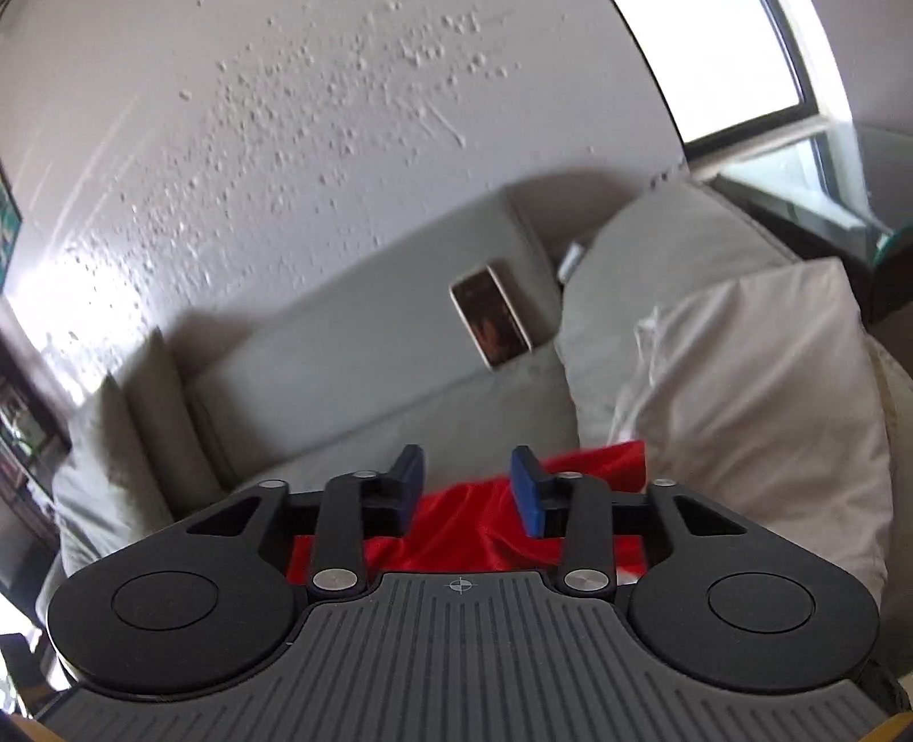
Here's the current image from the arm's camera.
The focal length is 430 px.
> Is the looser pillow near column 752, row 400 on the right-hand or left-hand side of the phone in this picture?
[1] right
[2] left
[1]
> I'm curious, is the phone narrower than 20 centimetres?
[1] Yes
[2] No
[1]
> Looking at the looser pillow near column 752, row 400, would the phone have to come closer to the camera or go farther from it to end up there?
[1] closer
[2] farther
[1]
